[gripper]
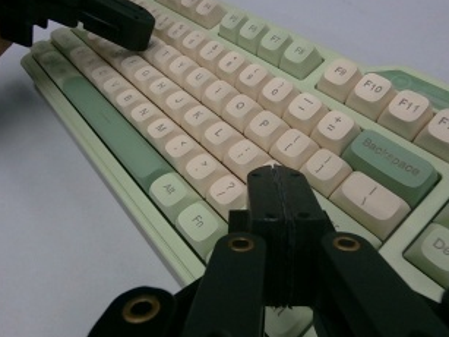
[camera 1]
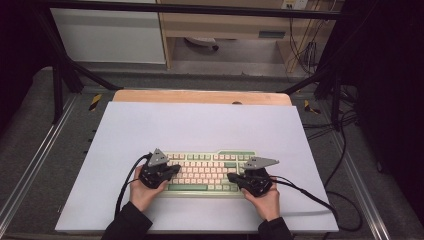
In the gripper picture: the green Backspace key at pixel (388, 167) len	4 cm
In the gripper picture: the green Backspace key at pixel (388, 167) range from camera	13 cm
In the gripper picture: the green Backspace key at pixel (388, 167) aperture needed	2 cm
